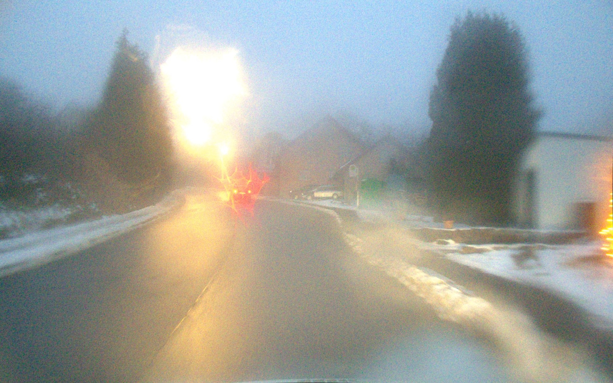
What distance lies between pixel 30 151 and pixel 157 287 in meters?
13.0

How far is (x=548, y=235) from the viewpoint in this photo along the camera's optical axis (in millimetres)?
13184

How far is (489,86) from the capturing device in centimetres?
2142

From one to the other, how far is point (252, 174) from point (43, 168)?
172ft

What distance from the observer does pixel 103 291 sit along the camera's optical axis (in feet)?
25.5

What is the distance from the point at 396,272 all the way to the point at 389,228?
977cm

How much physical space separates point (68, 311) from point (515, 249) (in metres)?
9.25

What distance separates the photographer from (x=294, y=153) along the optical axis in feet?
195

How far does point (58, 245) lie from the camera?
12022 mm

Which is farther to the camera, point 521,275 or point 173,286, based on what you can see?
point 521,275

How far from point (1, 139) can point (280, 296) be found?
13.0 metres

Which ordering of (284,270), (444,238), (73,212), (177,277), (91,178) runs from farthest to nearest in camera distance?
1. (91,178)
2. (73,212)
3. (444,238)
4. (284,270)
5. (177,277)

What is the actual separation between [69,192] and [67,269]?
37.6 ft

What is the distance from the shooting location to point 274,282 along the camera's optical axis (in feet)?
28.1

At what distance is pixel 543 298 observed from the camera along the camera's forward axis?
7.27 metres

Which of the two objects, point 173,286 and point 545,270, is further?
point 545,270

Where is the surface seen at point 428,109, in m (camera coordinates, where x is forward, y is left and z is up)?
(23.24, -5.27, 3.40)

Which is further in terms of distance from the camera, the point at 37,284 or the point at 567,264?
the point at 567,264

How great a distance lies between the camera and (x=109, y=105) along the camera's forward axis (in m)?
33.9

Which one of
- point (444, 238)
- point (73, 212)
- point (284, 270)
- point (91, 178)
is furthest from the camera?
point (91, 178)

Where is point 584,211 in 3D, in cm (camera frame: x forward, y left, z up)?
(1481, -783, -64)

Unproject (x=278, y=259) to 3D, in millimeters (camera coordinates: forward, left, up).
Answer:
(11701, 746, -1530)

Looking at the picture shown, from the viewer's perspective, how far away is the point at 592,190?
53.0 feet
